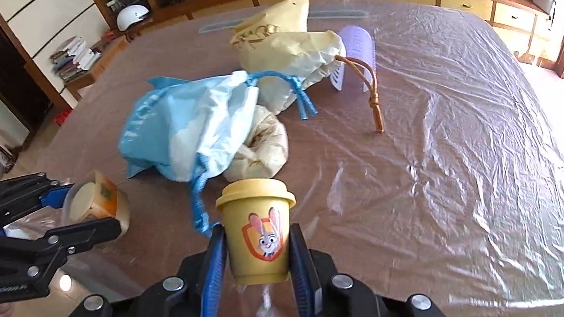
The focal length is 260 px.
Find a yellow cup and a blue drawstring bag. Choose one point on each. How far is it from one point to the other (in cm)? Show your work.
Yellow cup: at (254, 206), depth ≈ 10.7 cm
Blue drawstring bag: at (185, 129), depth ≈ 15.6 cm
Offset across the image ≈ 5.9 cm
Depth offset = 15.6 - 10.7 = 4.9 cm
Distance = √(offset across the image² + depth offset²) = √(5.9² + 4.9²) = 7.7 cm
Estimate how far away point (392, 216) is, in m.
0.151
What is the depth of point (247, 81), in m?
0.175
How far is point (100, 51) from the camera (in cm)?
155.3
